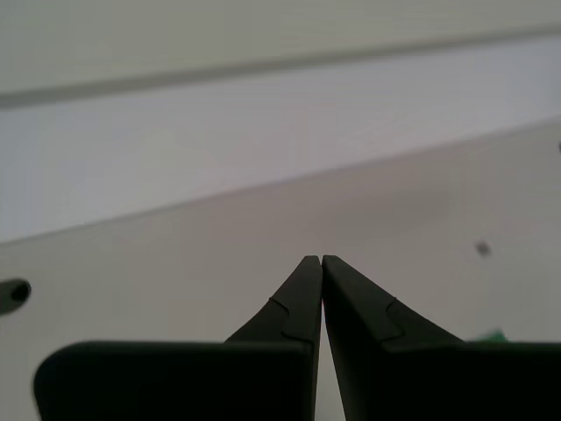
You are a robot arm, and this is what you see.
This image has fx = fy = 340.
The distance from the camera to the spot at <301, 310> is 67 mm.
In the real scene, the spot at <373, 302> and the spot at <259, 331> are separated by 26 mm, point to point.
The range from the camera to the spot at <368, 289> is 77 mm.
The spot at <387, 303> and the spot at <368, 289> sit about 7 mm from each other.
In camera coordinates, the spot at <364, 319> has a depth of 65 mm.
The distance between the lens and the spot at <259, 331> is 60 mm.
